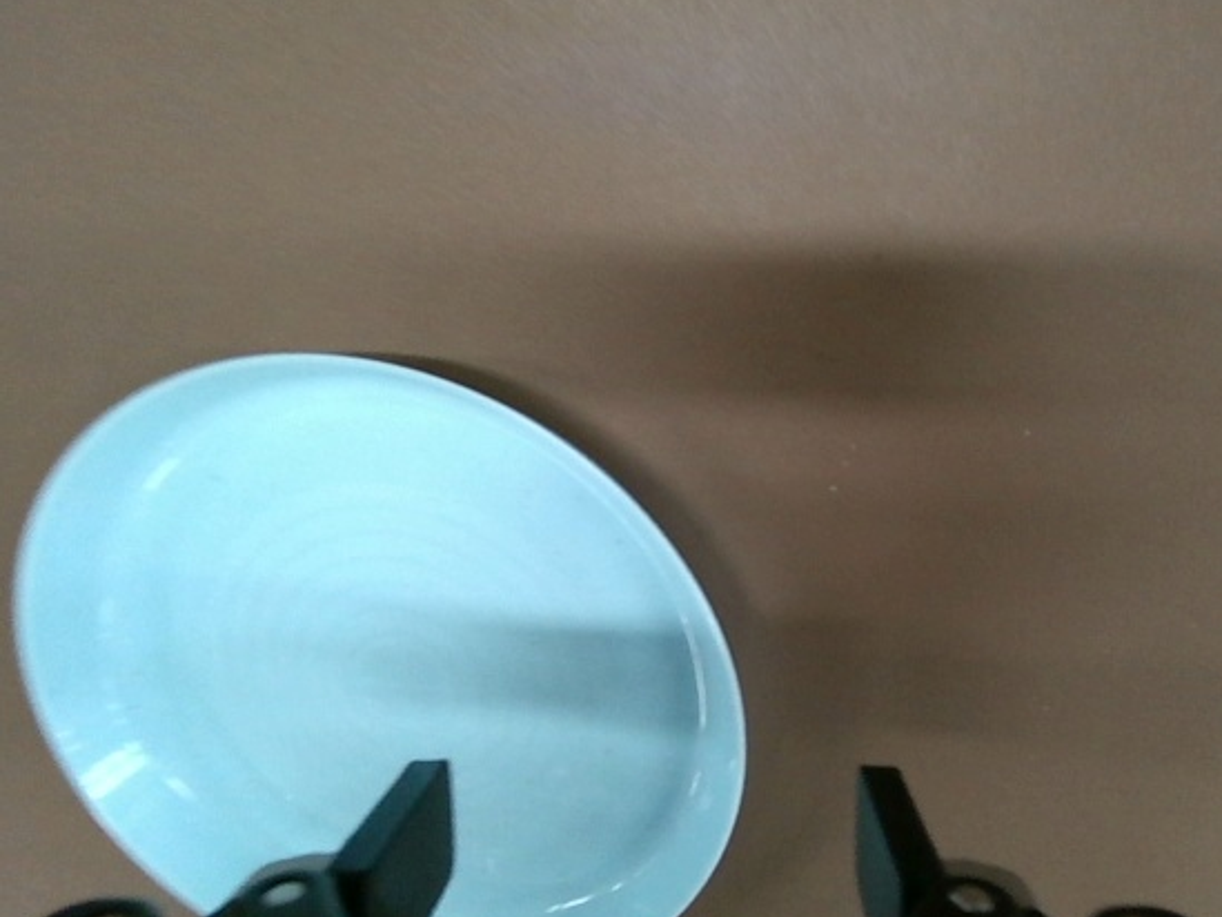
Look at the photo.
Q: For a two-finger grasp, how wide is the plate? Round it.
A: roughly 19 cm
